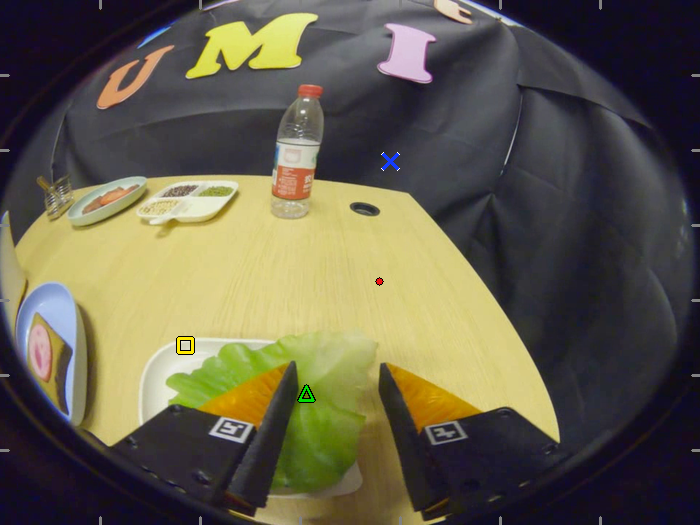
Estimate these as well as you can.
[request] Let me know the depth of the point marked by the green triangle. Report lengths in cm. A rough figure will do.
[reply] 13
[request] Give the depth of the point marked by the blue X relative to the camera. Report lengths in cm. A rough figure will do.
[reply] 65
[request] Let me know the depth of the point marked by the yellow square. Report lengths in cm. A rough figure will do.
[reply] 14
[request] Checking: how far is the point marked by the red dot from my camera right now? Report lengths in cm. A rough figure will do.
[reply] 27
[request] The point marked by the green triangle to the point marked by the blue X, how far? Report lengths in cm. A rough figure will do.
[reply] 71
